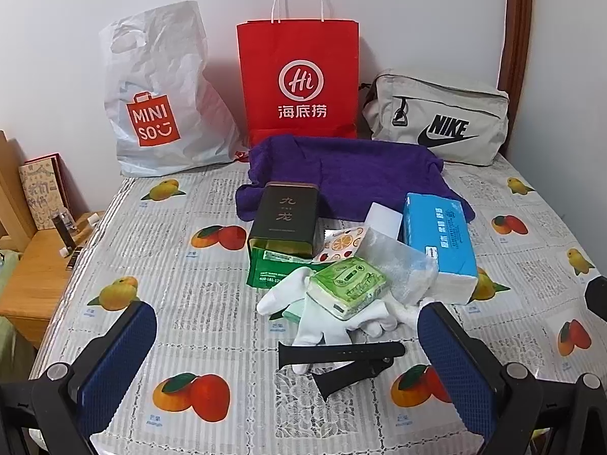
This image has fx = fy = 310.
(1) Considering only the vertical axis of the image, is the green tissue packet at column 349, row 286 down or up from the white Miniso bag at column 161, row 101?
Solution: down
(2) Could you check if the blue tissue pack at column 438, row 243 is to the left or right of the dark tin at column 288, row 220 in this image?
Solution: right
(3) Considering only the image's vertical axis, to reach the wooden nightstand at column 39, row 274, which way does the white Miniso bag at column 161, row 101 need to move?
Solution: down
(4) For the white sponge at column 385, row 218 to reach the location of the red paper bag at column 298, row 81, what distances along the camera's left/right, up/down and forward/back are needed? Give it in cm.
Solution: left: 11.7 cm / up: 26.1 cm / forward: 13.2 cm
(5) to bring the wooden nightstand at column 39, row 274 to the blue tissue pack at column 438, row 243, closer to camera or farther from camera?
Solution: closer
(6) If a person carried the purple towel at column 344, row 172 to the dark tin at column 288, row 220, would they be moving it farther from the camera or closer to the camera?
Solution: closer
